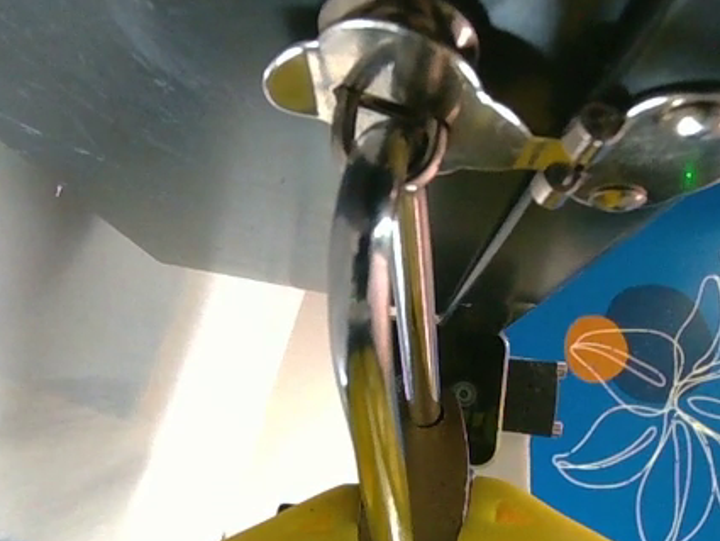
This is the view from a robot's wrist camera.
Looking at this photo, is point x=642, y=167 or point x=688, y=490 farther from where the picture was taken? point x=688, y=490
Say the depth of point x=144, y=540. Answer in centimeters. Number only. 30.9
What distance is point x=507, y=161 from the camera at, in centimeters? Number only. 6.6
